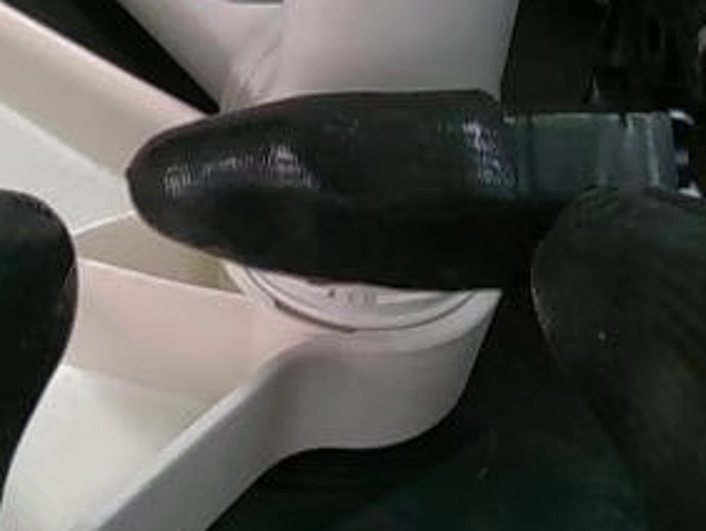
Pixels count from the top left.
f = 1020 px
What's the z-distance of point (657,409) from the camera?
It's roughly 0.082 m from the lens.
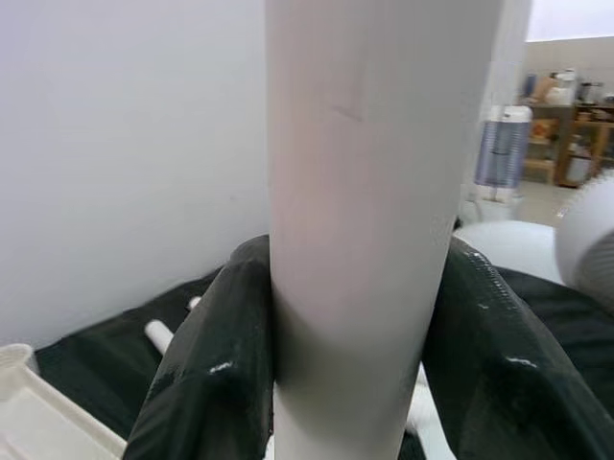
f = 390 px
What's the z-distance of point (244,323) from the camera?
It's roughly 0.060 m from the lens.
